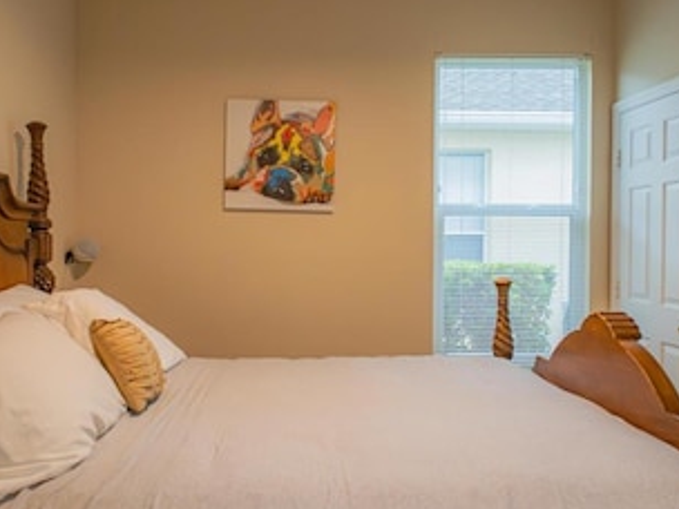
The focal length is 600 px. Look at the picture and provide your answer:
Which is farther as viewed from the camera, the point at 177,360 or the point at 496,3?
the point at 496,3

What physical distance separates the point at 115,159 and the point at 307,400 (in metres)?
2.03

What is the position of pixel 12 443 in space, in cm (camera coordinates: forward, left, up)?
(115, 65, -37)

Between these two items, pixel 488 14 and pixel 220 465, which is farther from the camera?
pixel 488 14

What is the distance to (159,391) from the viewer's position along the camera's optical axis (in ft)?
5.95

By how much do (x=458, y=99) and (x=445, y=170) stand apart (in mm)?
409

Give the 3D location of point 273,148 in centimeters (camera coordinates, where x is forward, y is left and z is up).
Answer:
(330, 37, 59)

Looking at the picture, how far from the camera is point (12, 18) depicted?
8.16 ft

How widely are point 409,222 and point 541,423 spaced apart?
1.89 meters

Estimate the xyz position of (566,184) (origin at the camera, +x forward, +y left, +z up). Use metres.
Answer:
(3.52, -1.30, 0.41)

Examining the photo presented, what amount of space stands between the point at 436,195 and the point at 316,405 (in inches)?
73.3

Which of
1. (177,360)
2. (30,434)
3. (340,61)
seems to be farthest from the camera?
(340,61)

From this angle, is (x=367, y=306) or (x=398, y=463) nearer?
(x=398, y=463)

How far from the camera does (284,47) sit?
331 cm

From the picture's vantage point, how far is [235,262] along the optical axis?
10.9 ft

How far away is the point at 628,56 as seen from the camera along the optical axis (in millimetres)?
3305

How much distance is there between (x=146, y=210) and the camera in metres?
3.29

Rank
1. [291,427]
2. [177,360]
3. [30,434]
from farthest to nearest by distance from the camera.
[177,360] → [291,427] → [30,434]

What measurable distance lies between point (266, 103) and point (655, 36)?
6.59 ft

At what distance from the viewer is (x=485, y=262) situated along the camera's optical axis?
3508 millimetres

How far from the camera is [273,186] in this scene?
331 cm

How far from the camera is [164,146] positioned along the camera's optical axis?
3.28 meters

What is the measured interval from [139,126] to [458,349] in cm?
220
